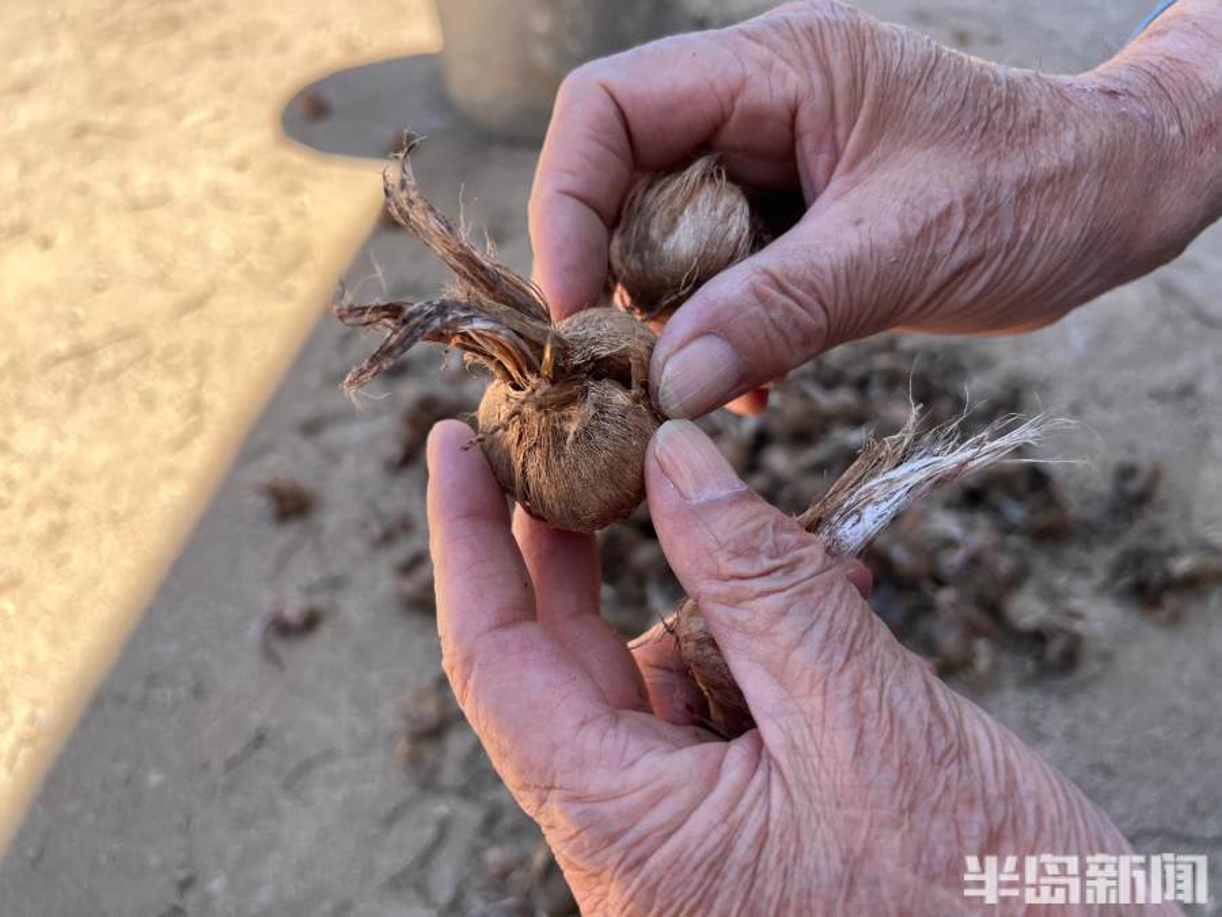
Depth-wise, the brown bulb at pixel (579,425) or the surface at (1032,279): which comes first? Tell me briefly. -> The closer one is the brown bulb at pixel (579,425).
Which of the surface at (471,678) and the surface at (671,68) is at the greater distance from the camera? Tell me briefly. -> The surface at (671,68) is deeper.
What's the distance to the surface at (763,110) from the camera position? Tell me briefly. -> The camera is 28.7 cm from the surface at (763,110).
